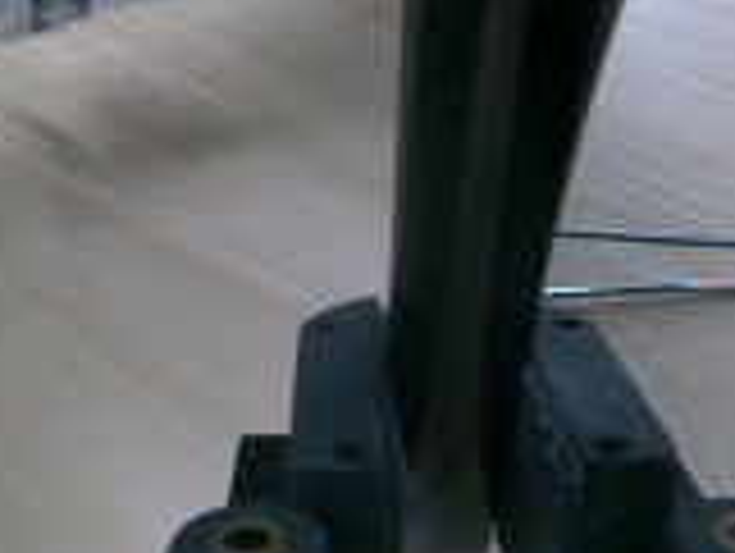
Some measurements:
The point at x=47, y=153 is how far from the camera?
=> 0.283 m
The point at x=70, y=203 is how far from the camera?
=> 0.267 m
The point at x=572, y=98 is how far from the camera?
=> 0.066 m
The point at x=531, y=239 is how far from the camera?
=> 0.075 m
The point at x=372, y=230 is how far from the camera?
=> 0.241 m
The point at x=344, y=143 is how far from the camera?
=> 0.263 m
